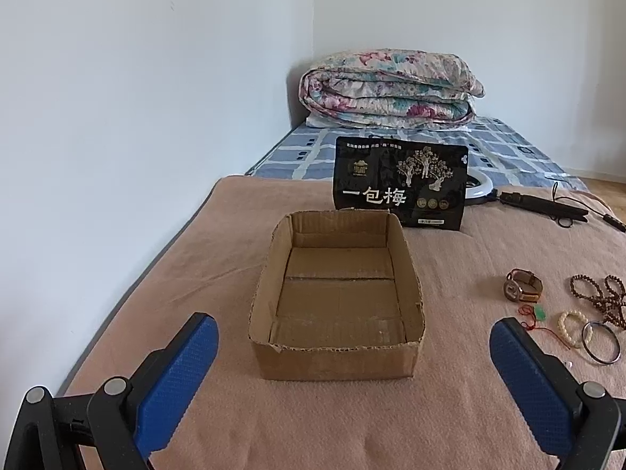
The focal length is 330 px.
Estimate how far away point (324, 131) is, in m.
1.243
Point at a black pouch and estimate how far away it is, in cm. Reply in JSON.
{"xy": [400, 189], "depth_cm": 56.8}
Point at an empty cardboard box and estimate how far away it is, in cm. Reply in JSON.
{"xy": [339, 299], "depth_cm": 41.5}
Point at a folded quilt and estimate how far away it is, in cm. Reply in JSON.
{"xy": [387, 88], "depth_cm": 121.5}
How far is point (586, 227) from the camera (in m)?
0.575
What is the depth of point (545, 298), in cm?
40.1
